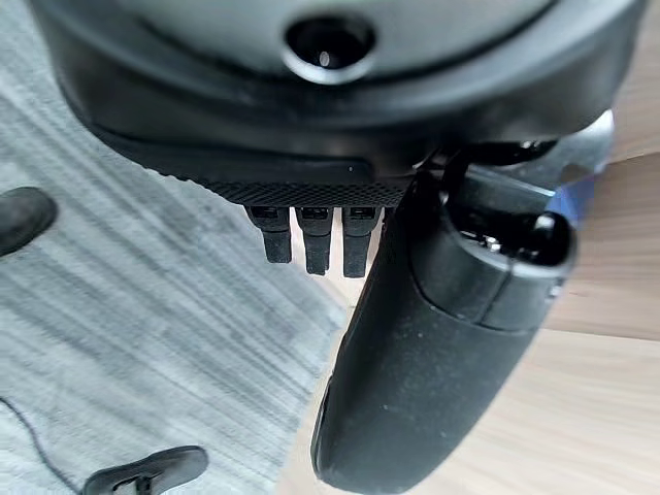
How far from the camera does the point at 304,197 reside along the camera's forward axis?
9.1 centimetres

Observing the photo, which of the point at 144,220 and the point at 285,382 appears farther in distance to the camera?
the point at 285,382

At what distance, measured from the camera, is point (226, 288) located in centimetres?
61.5

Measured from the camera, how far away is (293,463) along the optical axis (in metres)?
0.550

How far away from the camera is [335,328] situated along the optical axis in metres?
0.769

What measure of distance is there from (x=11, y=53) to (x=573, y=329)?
0.835 metres

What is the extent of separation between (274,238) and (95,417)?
1.791 feet

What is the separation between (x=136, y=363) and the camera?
0.526 metres

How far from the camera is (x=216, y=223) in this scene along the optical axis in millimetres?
604

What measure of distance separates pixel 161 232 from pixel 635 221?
0.698m

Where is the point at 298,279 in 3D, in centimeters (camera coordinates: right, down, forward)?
(-10.6, 4.4, 71.4)

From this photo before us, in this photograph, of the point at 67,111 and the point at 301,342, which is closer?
the point at 67,111

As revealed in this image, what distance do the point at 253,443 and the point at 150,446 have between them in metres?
0.189

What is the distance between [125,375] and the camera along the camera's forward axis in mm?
516

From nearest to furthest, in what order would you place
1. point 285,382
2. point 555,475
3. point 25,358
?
point 555,475 → point 25,358 → point 285,382

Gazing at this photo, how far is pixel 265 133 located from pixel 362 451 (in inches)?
2.84

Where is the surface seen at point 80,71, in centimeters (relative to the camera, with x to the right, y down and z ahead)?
(-3.9, -2.8, 4.6)

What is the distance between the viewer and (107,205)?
505 millimetres

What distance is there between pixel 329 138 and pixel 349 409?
0.189ft

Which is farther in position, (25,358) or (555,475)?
(25,358)

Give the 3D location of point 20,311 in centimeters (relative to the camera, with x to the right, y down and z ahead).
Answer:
(-46.4, 7.3, 44.4)

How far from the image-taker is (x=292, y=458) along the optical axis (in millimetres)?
557

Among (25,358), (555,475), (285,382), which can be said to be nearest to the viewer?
(555,475)
